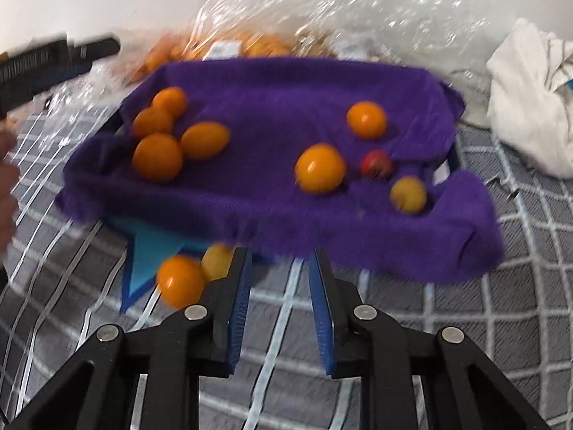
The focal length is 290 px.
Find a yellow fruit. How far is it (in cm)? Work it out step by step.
Location: (204, 140)
Edge pixels: (180, 142), (230, 139)
Span in pixels = √((230 - 180)² + (142 - 139)²) = 50 px
Real span ≈ 4.3 cm
Depth = focal length · real span / span in pixels = 290 · 4.3 / 50 = 24.9 cm
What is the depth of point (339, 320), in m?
0.07
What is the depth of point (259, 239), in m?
0.18
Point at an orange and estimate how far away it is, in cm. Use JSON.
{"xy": [157, 159], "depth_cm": 21.6}
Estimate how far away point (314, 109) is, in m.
0.28
